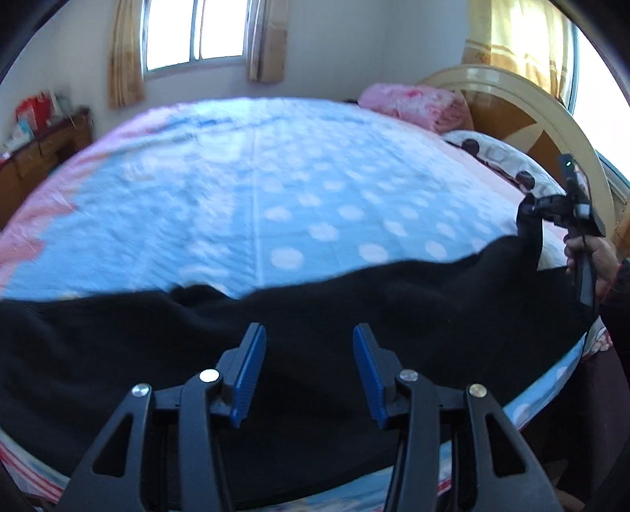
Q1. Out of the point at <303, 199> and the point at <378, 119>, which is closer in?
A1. The point at <303, 199>.

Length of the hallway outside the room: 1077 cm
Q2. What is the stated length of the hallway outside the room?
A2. 1077 cm

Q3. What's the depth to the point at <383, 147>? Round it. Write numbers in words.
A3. Fifty-two centimetres.

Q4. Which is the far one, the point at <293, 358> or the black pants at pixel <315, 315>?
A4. The black pants at pixel <315, 315>.

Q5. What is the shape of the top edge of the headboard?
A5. Curved, like an arch

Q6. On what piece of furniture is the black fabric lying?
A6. On the bed

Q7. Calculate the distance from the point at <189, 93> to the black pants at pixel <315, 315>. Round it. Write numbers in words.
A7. Two hundred twenty-six centimetres.

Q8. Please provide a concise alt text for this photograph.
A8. A hand-held gripper grasps one end of a black garment spread across a bed, viewed from a second gripper.

